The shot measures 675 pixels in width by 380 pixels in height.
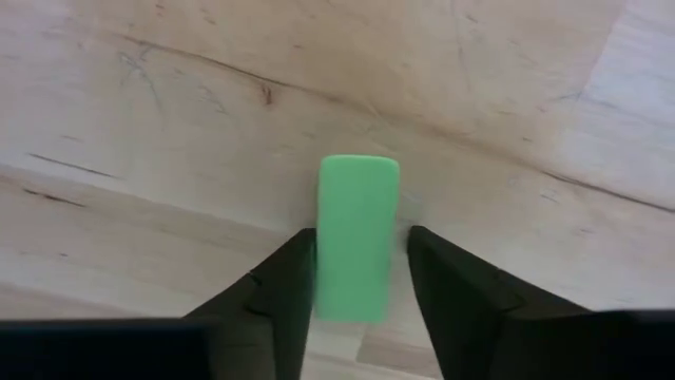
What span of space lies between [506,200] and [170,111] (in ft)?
0.32

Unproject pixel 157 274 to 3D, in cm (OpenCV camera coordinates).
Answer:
(-5.8, 2.8, 11.1)

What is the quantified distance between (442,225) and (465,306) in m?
0.04

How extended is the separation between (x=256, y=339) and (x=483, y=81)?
8.0cm

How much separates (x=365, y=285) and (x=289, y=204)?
32mm

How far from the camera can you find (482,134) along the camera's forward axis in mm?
93

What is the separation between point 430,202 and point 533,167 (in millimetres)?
30

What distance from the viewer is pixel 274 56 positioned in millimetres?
88

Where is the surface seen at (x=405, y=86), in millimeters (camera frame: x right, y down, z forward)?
(18, -27, 90)

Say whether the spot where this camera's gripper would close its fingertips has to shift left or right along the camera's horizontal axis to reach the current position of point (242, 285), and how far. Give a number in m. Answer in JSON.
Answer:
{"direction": "left", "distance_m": 0.030}

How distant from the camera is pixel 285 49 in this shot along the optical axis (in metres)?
0.09

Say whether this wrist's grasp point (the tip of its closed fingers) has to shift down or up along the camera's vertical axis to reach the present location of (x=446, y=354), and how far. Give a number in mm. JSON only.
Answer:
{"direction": "down", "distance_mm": 21}

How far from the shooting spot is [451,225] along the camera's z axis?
103 mm

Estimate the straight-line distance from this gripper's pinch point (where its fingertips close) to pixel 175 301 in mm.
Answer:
67

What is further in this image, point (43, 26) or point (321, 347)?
point (321, 347)

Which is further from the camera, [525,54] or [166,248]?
[166,248]

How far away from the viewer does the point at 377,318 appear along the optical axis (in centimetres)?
10.2

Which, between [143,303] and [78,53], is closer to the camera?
[78,53]

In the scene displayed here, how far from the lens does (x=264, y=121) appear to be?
3.70 inches

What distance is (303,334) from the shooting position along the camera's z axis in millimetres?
86

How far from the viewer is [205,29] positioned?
86 mm

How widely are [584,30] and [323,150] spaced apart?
2.82 inches

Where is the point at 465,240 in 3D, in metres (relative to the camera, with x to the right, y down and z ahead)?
(0.039, 0.016, 0.104)

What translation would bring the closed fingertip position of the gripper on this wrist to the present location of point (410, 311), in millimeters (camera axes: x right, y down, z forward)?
(14, 22, 4)

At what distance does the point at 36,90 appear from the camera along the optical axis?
0.09m
